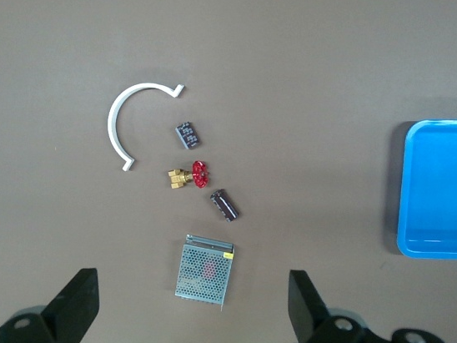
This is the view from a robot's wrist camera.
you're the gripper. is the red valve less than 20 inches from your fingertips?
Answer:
yes
